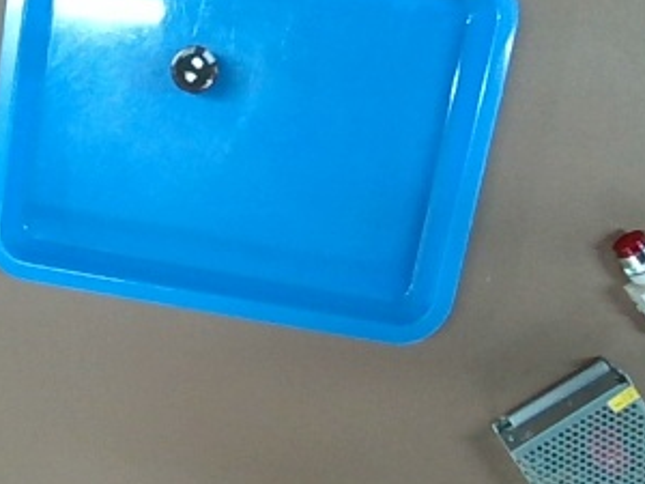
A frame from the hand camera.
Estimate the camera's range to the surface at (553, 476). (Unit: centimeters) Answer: 62 centimeters.
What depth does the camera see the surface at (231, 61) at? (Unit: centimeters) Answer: 58 centimeters.
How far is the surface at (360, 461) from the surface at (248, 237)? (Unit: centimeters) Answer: 20 centimeters.
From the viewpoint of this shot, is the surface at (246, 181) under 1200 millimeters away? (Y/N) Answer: Y.
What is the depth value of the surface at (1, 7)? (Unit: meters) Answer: 0.55 meters.
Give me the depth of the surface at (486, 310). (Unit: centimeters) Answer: 63 centimeters.
